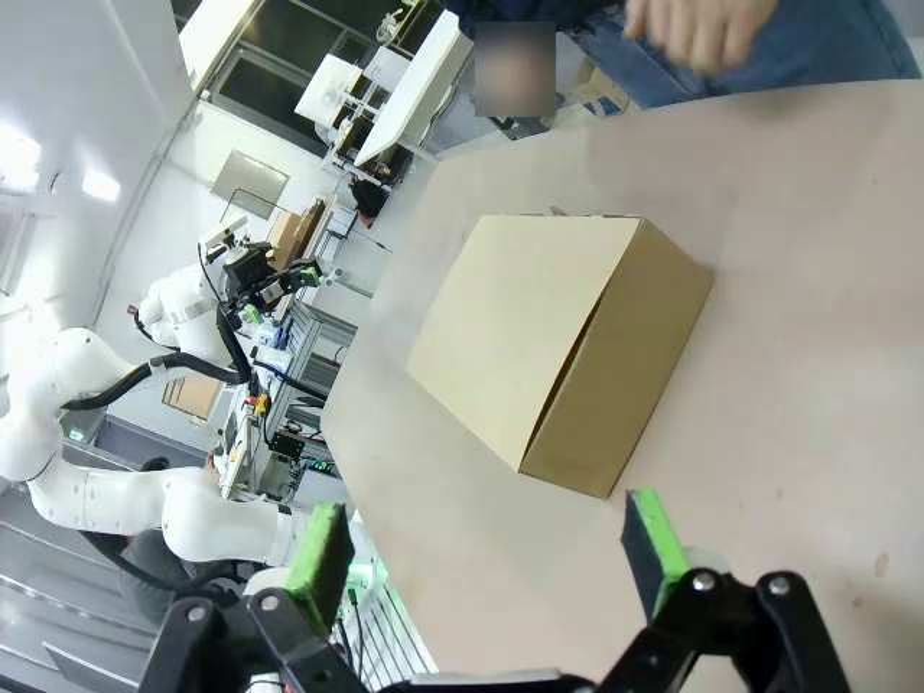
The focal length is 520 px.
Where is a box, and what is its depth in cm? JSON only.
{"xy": [559, 324], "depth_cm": 34.8}
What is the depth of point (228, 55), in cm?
473.3
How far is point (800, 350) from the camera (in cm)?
27.2
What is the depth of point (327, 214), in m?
2.149
